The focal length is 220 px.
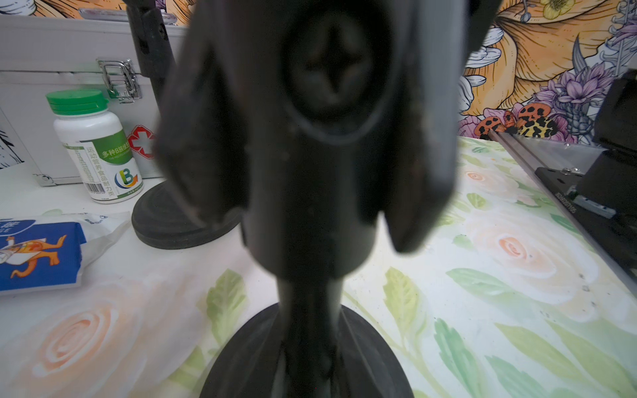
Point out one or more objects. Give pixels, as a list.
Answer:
- black microphone clip [327, 104]

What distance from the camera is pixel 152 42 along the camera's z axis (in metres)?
0.165

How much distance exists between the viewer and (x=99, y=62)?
0.228m

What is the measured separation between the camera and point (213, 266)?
0.197 m

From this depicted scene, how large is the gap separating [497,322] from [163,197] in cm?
32.2

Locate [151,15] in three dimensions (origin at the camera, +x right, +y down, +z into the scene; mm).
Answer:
(-114, -119, 159)

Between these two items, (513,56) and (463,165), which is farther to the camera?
(513,56)

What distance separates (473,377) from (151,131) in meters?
0.373

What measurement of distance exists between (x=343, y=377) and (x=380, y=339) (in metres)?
0.103

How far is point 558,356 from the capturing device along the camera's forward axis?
15.2 centimetres

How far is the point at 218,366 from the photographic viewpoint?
0.125m

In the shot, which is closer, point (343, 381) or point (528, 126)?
point (343, 381)

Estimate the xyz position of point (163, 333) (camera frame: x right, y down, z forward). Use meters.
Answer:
(-0.101, 0.090, 0.152)

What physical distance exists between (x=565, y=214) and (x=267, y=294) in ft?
1.253

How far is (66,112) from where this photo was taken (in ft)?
0.698

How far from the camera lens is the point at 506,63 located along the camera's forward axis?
1.575 ft

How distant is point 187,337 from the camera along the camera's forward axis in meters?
0.151

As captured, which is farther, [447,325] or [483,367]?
[447,325]
